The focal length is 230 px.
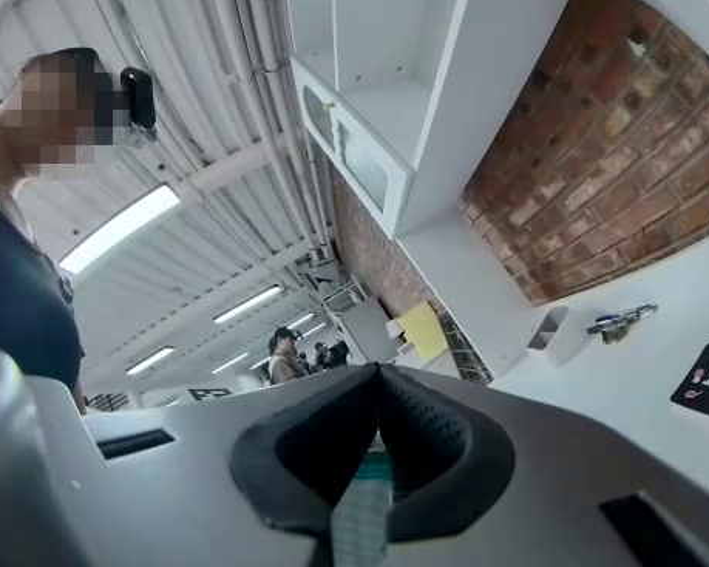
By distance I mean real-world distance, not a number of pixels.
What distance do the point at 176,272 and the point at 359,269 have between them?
8.055ft

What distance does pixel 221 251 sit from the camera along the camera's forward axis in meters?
2.908

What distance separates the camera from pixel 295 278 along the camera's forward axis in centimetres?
437.5

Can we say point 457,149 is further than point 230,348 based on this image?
No

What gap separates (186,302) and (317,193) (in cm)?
288.6

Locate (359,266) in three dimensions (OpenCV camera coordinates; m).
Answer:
(0.059, -0.226, 3.120)

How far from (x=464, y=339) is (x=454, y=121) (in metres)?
1.260

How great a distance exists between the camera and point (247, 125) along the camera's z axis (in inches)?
64.39

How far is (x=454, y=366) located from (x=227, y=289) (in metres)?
3.446

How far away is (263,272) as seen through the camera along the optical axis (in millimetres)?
3632

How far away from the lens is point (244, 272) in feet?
11.824

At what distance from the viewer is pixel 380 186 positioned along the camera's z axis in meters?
0.574

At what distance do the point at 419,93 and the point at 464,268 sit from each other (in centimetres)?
51.7

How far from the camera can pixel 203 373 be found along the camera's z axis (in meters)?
4.885

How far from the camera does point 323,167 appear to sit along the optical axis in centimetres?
203.2

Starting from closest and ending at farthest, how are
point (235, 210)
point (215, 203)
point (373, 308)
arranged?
1. point (215, 203)
2. point (235, 210)
3. point (373, 308)

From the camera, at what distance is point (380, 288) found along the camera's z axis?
8.748 ft

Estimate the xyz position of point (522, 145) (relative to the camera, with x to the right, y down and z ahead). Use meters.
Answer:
(0.413, -0.334, 0.427)

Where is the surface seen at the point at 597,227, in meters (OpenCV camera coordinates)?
(0.552, -0.111, 0.361)

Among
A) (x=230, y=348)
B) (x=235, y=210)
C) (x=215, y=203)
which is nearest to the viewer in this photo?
(x=215, y=203)

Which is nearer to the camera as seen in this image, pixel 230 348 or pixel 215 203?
pixel 215 203

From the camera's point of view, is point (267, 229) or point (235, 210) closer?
point (235, 210)

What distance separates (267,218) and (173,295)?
190.5 centimetres
